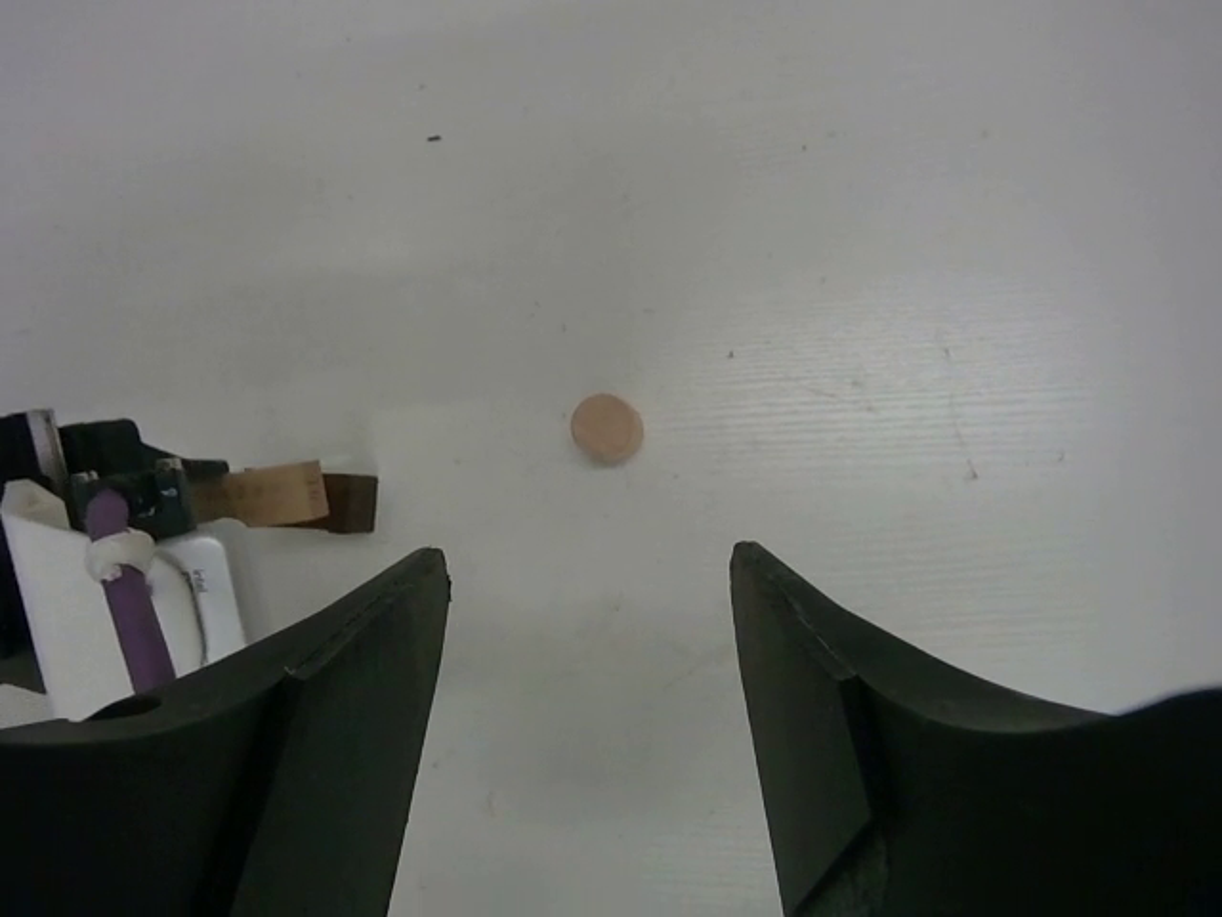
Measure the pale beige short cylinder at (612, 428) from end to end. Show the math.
Actual size ≈ 3.3 cm
Edges: (571, 428), (642, 428)
Size in the image = 642 − 571 = 71 px
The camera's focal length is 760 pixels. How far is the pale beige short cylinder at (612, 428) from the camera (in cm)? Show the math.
Distance = focal length × actual size ÷ size in the image = 760 × 3.3 ÷ 71 = 35.3 cm
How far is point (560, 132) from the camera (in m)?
0.388
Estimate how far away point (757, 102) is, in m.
0.370
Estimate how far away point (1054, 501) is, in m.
0.335
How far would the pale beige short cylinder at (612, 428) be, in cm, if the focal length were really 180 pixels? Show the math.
Distance = focal length × actual size ÷ size in the image = 180 × 3.3 ÷ 71 = 8.4 cm
